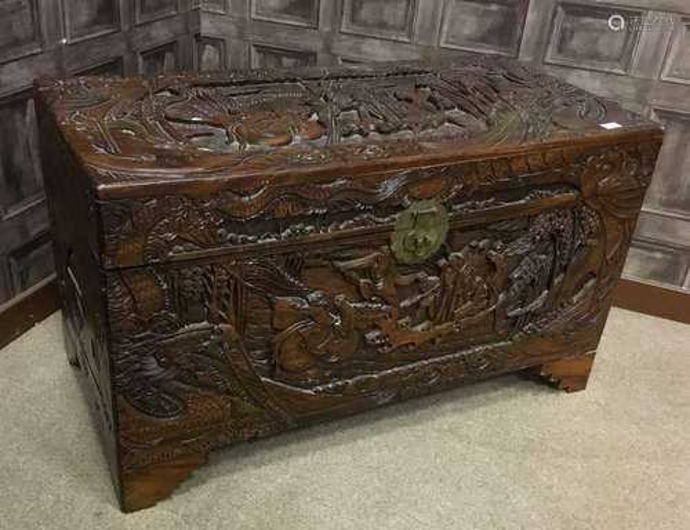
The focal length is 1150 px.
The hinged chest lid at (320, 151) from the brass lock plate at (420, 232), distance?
They're about 8.8 inches apart.
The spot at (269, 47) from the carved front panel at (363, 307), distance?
They're about 33.7 inches apart.
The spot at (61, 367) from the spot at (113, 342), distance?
They're about 19.8 inches apart.
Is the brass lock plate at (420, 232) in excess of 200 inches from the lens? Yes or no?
No
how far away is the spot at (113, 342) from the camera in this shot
Estimated at 69.8 inches.
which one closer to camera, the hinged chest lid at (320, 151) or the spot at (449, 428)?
That's the hinged chest lid at (320, 151).
